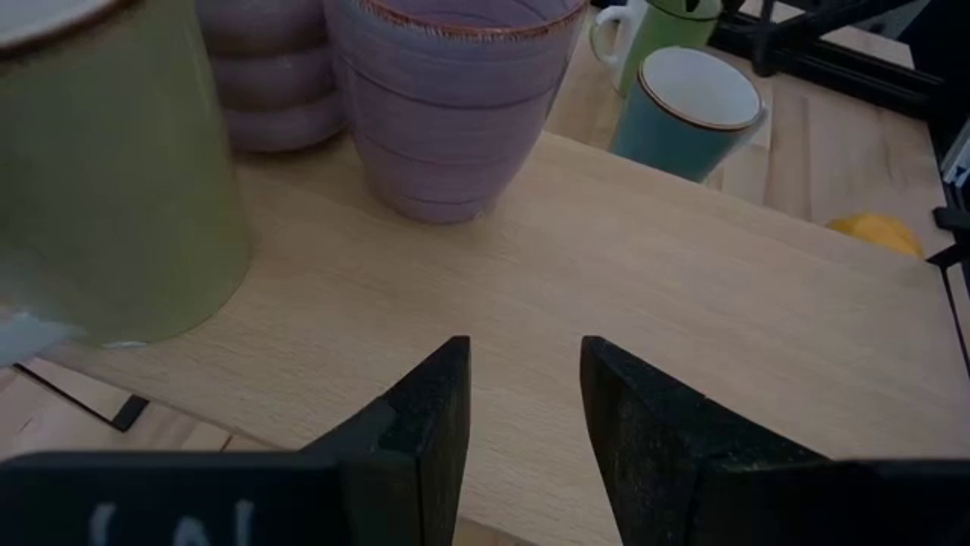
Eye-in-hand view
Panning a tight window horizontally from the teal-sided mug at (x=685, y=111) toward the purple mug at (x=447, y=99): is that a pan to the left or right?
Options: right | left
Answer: left
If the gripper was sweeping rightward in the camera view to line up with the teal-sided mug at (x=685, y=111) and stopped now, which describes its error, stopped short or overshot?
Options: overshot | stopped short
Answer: stopped short
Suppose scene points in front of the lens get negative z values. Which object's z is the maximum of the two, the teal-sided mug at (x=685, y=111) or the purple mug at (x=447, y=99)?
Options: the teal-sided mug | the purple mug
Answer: the purple mug
